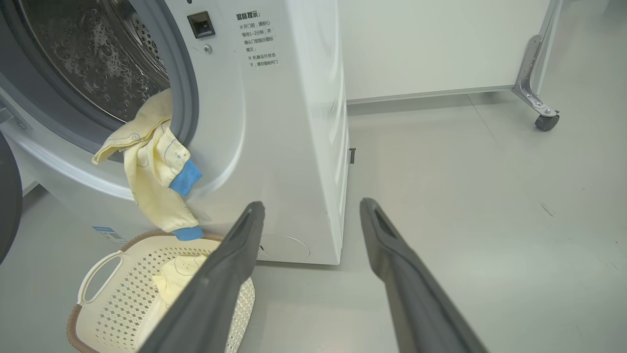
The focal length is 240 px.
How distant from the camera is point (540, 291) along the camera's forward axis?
437mm

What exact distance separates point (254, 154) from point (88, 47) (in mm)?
465

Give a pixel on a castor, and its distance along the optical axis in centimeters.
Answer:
(545, 122), 72.6 centimeters

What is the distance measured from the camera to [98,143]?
0.391 metres

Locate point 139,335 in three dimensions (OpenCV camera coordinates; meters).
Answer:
(-0.367, 0.296, 0.496)

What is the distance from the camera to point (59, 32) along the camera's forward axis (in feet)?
1.311

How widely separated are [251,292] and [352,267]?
8.76 inches

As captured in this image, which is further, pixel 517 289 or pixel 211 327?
pixel 517 289

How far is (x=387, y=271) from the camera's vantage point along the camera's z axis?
82mm

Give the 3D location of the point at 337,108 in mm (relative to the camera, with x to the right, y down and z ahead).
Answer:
(50, -183, 511)

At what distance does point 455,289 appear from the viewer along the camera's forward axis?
1.539ft

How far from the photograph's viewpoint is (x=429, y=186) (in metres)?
0.679

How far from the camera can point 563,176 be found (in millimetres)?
615

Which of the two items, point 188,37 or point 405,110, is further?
point 405,110

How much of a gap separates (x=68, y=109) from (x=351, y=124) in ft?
2.725

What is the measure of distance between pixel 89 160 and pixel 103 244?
0.431 metres

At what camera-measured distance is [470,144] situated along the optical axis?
2.531 ft

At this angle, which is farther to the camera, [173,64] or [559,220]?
[559,220]
